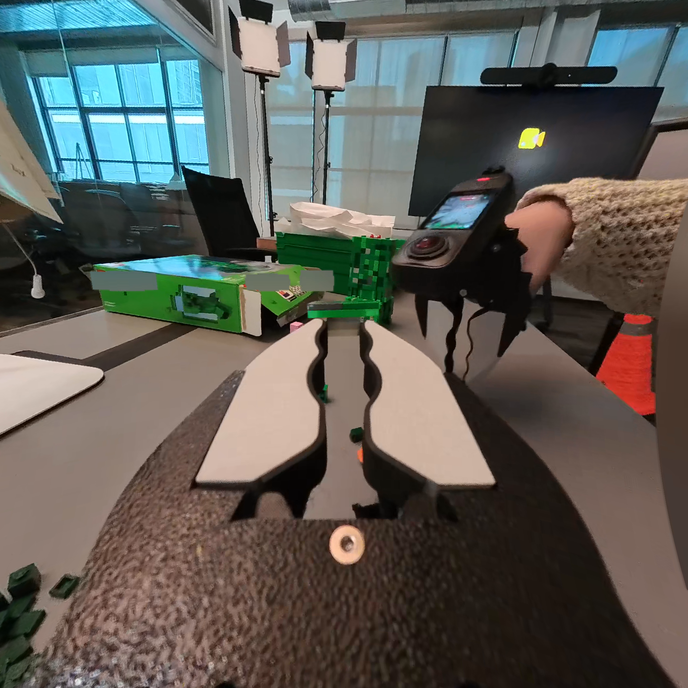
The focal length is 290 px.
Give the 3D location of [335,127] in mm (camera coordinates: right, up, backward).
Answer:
(-105, 2821, -3753)

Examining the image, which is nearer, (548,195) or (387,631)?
(387,631)

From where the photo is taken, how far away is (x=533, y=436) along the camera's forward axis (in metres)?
0.26

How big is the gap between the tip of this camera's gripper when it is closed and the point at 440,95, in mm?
3050

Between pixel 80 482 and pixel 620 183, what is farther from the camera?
pixel 620 183

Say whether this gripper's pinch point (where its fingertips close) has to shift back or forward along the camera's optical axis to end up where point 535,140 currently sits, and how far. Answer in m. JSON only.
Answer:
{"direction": "forward", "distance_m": 2.169}

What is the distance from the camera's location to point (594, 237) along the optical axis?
233 millimetres

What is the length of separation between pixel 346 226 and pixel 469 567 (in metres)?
0.65

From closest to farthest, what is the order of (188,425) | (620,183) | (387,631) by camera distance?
(387,631)
(188,425)
(620,183)

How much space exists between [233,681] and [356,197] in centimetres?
449.7

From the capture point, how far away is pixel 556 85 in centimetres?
217.7

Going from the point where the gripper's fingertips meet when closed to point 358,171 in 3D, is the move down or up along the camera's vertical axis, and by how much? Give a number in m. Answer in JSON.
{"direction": "up", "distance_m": 2.314}

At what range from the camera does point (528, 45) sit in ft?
9.95

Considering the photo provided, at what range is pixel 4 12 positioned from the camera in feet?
10.53

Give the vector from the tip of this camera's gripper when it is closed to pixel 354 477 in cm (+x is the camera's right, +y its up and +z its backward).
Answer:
(0.7, -10.4, -6.2)

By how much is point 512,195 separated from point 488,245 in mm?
35

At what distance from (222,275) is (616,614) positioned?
481mm

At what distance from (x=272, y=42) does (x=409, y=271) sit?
219.3 centimetres

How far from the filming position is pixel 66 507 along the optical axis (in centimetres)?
17.2

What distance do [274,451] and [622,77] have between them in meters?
4.98

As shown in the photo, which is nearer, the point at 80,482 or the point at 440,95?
the point at 80,482

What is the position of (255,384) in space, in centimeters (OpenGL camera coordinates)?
(-2.8, -1.3, -9.0)

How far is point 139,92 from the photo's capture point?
3.91 m

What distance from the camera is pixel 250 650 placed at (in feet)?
0.13

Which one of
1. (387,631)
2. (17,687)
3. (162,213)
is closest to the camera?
(387,631)

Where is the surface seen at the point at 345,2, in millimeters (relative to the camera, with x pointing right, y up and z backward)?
(11, 3077, -2600)

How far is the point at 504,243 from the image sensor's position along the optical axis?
0.21 meters
